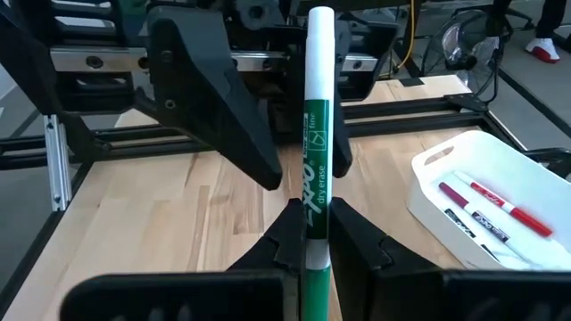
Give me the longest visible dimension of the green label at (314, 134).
Somewhere around 4.5 cm.
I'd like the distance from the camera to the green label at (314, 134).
9.5 cm or so.
